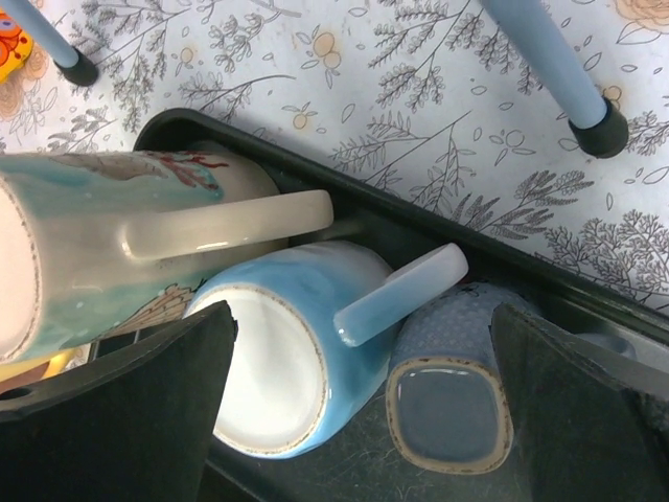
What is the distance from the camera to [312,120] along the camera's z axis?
0.254 m

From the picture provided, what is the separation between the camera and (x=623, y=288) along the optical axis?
0.198m

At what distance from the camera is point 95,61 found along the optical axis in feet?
1.037

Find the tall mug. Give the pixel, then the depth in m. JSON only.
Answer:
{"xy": [52, 252], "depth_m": 0.151}

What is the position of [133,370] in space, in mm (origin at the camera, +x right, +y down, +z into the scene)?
(-39, 23, 90)

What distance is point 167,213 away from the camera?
7.17 inches

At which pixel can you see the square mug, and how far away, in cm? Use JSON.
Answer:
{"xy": [450, 409], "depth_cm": 14.6}

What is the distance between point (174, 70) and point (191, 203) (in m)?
0.131

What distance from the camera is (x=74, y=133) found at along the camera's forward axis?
0.333 m

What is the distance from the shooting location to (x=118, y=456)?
82mm

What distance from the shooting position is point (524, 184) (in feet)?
0.692

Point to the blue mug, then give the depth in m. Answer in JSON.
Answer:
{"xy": [283, 357], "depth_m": 0.171}

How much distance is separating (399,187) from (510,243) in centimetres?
6.3

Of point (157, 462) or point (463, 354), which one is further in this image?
point (463, 354)

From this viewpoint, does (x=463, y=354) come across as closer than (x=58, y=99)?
Yes

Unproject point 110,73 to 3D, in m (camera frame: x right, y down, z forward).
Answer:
(-0.149, -0.118, 0.312)

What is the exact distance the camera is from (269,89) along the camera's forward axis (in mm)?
262

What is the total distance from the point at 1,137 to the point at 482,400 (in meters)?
0.405

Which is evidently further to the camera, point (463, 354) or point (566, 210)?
point (566, 210)

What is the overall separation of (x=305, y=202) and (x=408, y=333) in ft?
0.241
